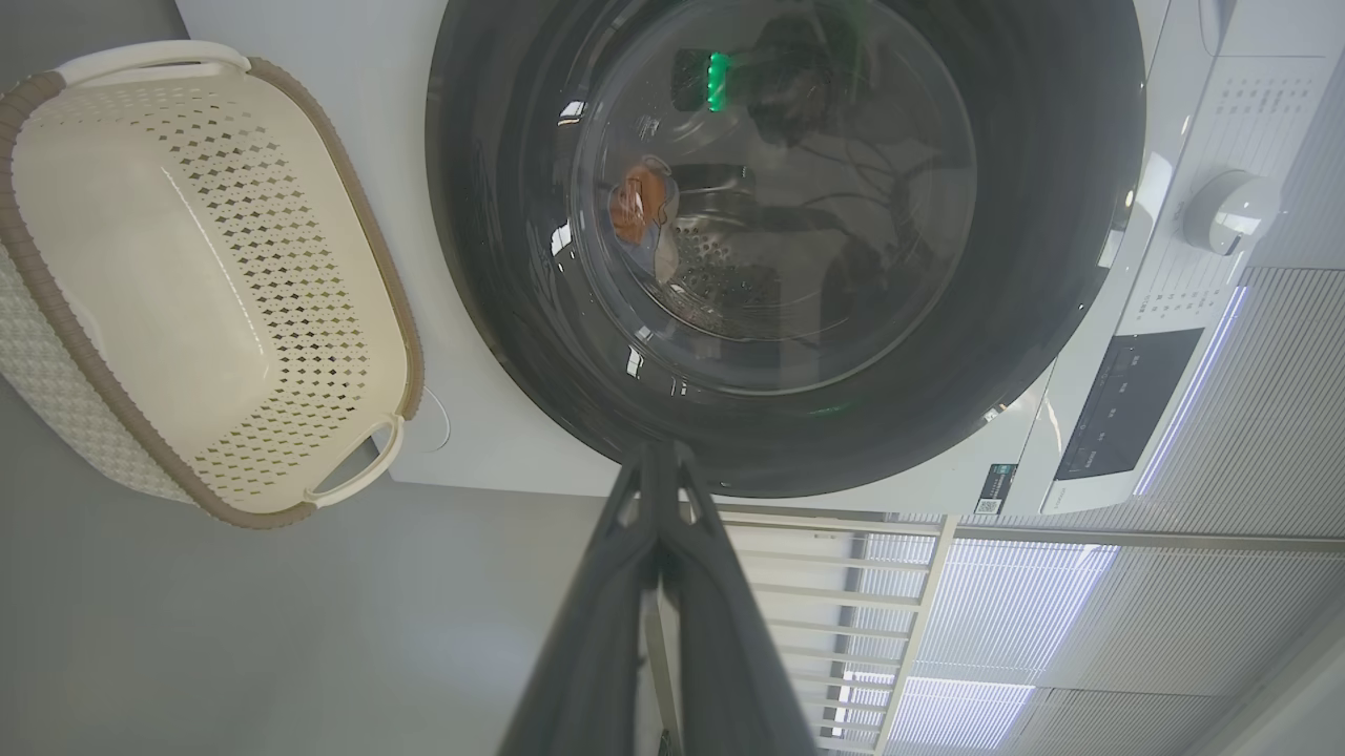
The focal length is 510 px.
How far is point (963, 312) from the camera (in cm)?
35.4
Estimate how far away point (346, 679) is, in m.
0.526
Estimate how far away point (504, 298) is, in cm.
37.2
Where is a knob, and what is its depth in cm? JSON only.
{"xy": [1225, 209], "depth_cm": 31.8}
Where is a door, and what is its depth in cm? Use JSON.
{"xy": [504, 314], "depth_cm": 37.7}
